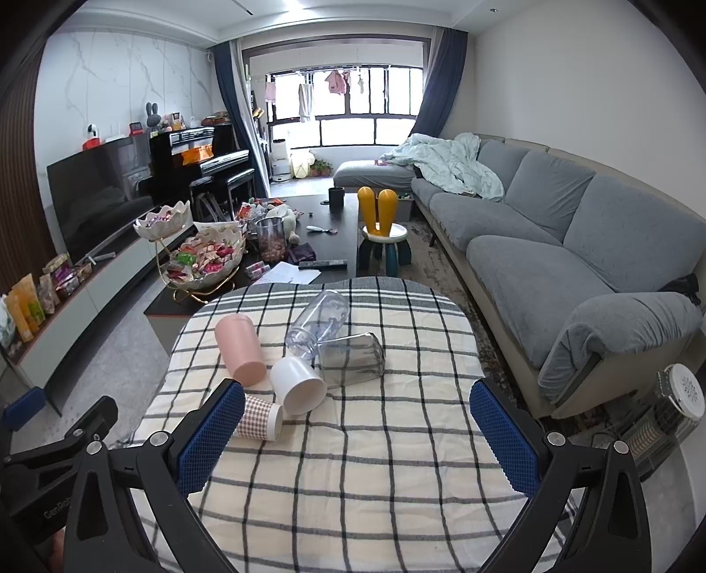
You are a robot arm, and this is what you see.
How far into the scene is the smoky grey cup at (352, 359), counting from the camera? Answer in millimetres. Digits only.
419

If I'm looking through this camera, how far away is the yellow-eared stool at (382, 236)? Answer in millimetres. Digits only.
1449

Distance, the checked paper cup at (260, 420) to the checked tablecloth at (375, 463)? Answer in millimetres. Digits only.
154

